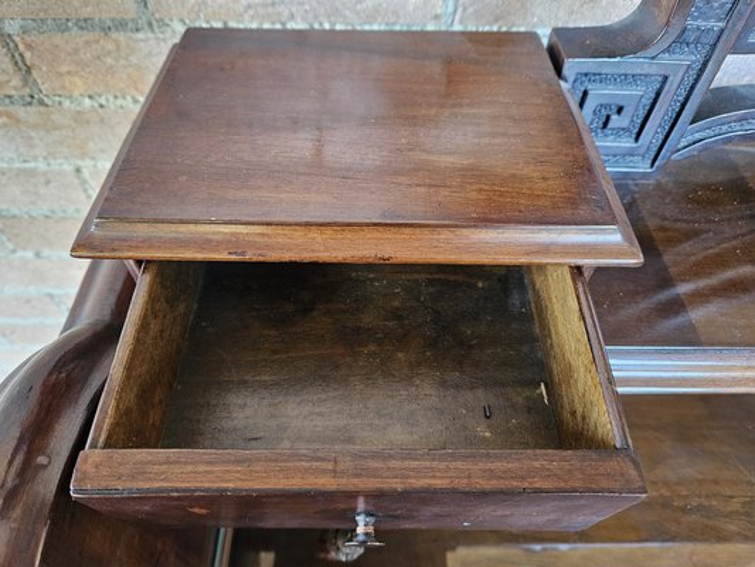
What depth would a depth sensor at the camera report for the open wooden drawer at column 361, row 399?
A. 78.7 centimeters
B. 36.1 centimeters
B. 36.1 centimeters
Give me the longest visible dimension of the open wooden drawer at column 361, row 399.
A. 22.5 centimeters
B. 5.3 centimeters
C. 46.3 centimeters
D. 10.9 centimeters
A. 22.5 centimeters
